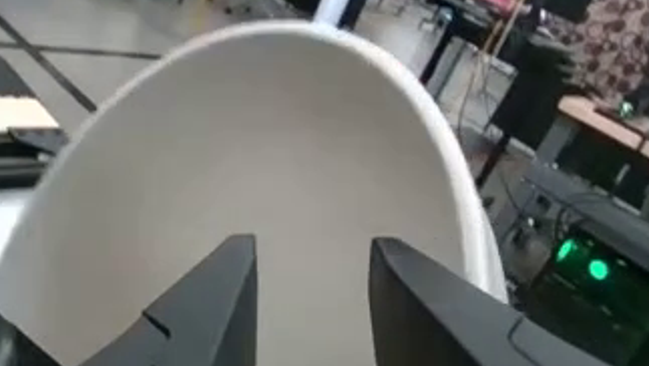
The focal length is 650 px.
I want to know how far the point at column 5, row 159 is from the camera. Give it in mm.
562 millimetres

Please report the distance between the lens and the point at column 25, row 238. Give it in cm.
20.3 centimetres

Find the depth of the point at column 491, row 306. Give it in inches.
3.1 inches

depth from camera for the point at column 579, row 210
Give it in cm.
256.3 centimetres

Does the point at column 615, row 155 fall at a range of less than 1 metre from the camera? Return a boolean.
False

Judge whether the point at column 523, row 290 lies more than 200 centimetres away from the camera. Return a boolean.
True

